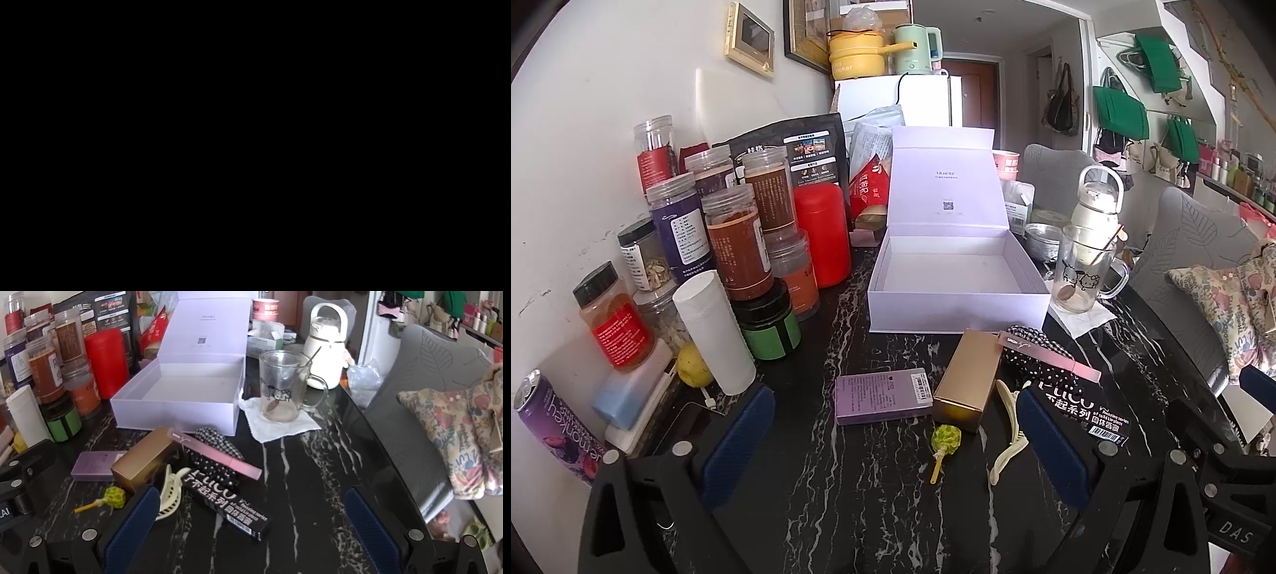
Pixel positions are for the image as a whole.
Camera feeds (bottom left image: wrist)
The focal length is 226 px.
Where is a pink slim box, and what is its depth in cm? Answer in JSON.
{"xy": [220, 453], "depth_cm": 28.0}
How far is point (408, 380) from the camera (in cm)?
48.3
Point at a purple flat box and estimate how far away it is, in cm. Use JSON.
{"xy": [93, 465], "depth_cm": 26.2}
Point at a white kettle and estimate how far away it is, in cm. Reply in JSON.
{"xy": [325, 345], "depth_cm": 44.1}
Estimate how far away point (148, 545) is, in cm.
19.7
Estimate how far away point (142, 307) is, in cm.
68.0
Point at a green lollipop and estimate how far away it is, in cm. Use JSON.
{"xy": [112, 497], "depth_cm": 21.7}
